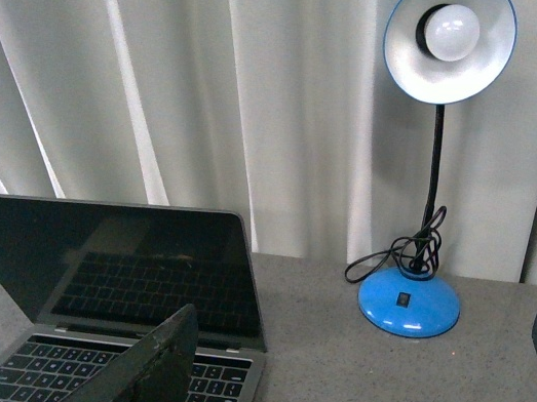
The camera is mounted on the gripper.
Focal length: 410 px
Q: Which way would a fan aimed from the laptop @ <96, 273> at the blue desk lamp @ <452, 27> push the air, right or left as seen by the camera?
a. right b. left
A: a. right
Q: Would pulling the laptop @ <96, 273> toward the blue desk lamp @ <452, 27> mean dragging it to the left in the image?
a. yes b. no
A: b. no
